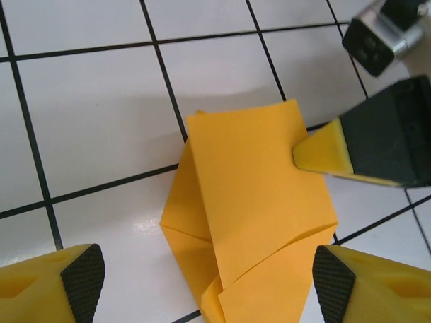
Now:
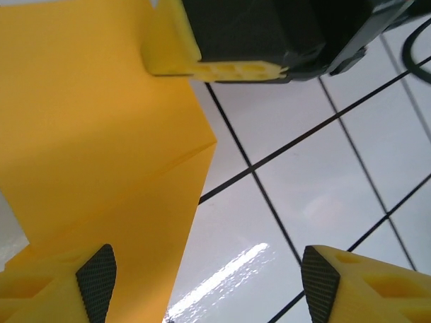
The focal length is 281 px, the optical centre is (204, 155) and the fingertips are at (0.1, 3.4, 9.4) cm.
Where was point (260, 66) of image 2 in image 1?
[387, 181]
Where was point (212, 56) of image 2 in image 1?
[362, 173]
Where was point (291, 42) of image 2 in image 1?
[417, 176]
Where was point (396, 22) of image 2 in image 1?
out of view
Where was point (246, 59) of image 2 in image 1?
[384, 178]
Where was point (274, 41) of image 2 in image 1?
[407, 173]
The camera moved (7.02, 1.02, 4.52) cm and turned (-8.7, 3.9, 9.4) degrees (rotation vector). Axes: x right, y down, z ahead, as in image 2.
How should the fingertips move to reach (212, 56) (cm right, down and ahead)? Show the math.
Match in image 1: (362, 173)
Lens distortion: small
With the camera's turn undone = (362, 173) rotated by (8.7, -3.9, -9.4) degrees = (336, 107)
Shift in x = 336 - 212 = 124 px
Pixels from centre = 336 - 204 = 132 px
Depth = (focal length × move right - pixels from centre × move ahead) / shift = (281 × 7.02 - 132 × 4.52) / 124 = (1972.62 - 596.64) / 124 = 1375.98 / 124 = 11.1 cm
Right of the camera = (x - centre x) × depth / focal length = (212 - 204) × 11.1 / 281 = 0.3 cm
Down from the camera = (y - centre y) × depth / focal length = (56 - 155) × 11.1 / 281 = -3.9 cm
Offset = (right, down, depth) - fingertips = (0.3, -3.9, 11.1) - (0.1, 3.4, 9.4) = (0.2, -7.3, 1.7) cm
Between the fingers? no
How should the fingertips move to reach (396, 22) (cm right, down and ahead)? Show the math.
Match in image 1: out of view, so can't triangulate
Depth ≈ 10.1 cm
Right of the camera ≈ 7.0 cm
Down from the camera ≈ -4.9 cm
Offset = (right, down, depth) - fingertips = (7.0, -4.9, 10.1) - (0.1, 3.4, 9.4) = (6.9, -8.3, 0.7) cm
Between the fingers? no
